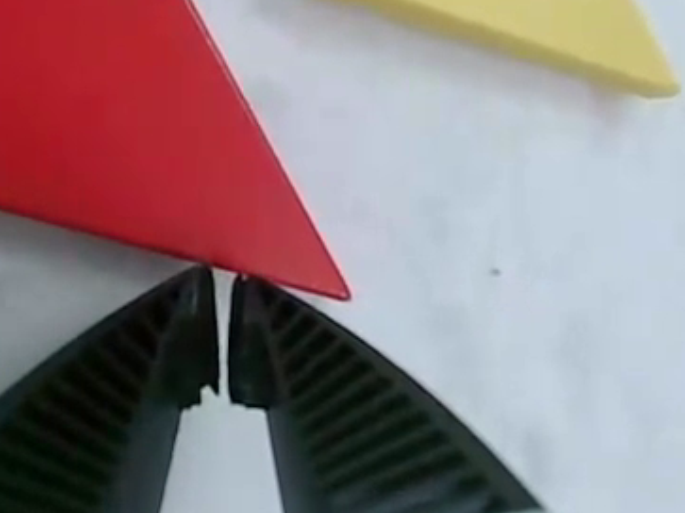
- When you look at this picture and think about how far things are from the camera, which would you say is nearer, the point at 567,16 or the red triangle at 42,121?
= red triangle at 42,121
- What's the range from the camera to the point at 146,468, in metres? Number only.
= 0.10
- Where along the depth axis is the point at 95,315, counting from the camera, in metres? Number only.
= 0.13
